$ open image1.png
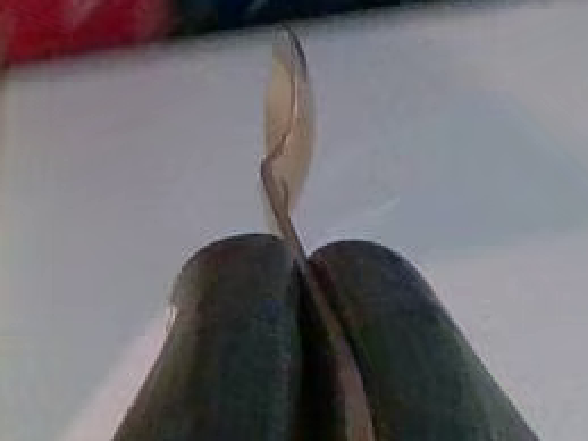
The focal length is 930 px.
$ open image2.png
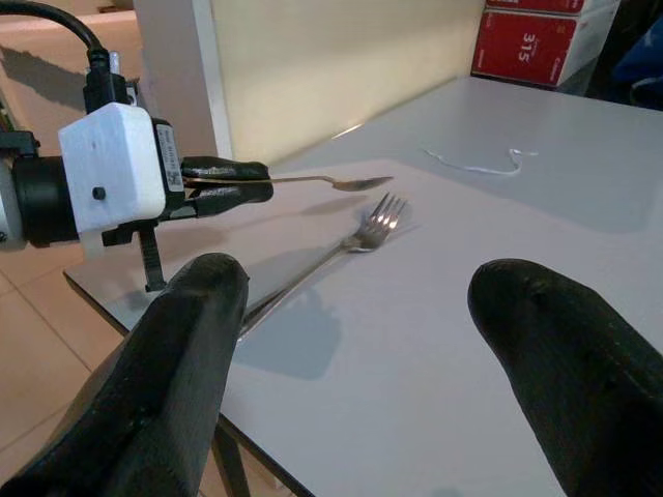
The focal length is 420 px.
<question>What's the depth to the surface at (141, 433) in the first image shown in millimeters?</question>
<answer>Depth: 68 mm.</answer>
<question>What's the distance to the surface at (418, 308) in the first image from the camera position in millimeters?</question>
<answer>Maybe 82 mm.</answer>
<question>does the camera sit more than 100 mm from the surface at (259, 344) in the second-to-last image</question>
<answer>no</answer>
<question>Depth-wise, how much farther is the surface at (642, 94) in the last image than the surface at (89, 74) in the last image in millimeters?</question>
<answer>The surface at (642, 94) in the last image is 486 mm farther back.</answer>
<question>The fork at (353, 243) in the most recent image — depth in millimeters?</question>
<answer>I'd say 322 mm.</answer>
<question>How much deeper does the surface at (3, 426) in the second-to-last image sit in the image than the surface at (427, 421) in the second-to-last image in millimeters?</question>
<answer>The surface at (3, 426) in the second-to-last image sits 273 mm further back.</answer>
